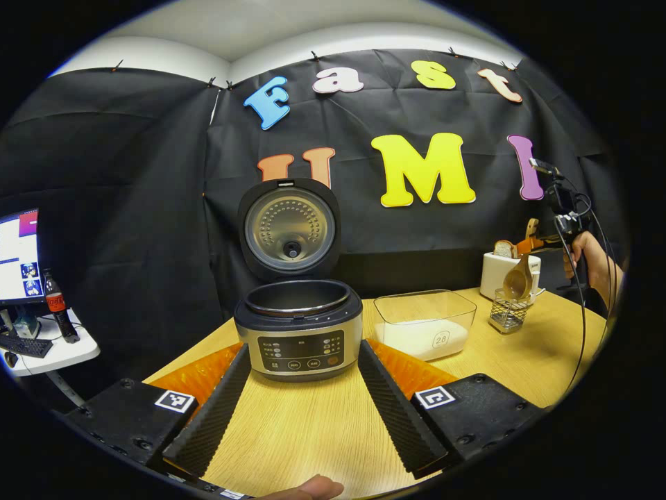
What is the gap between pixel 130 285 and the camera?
21.75 inches

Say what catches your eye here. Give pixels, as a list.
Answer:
- chopstick holder (508,311)
- bench (294,438)

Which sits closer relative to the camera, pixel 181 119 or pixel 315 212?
pixel 315 212

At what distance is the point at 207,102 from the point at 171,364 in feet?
4.260

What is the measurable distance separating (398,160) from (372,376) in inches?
28.85

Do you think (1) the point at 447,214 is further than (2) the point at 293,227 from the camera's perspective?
Yes

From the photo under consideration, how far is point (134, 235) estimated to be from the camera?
0.576m

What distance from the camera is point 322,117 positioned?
2.396 ft

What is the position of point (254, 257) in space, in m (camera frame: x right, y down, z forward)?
(-0.165, 0.017, 0.442)

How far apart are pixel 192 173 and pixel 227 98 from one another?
1.836 ft

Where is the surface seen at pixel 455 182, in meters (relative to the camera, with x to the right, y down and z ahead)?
(0.416, -0.253, 0.622)

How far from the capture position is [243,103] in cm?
79.8

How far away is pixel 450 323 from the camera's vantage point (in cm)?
30.7

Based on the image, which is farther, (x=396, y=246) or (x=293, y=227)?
(x=396, y=246)

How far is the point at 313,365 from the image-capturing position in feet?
0.863

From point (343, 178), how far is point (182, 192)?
26.20 inches

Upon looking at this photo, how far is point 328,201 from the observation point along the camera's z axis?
427 mm

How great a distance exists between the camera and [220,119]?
819 mm
